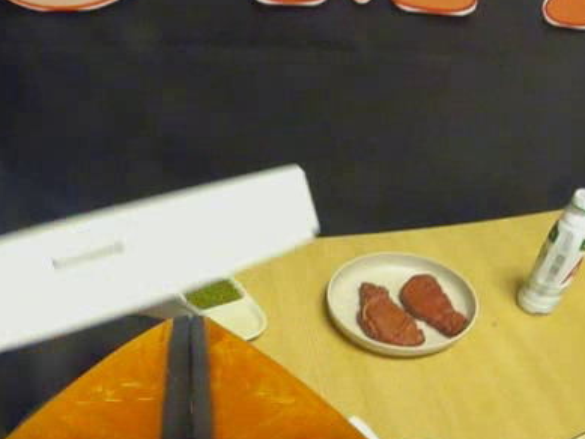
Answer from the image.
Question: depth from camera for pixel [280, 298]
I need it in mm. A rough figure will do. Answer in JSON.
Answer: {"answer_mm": 652}

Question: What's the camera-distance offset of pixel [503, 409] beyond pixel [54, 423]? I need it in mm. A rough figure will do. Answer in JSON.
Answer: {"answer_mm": 382}

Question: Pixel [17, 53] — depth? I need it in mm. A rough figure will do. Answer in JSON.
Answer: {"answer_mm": 616}

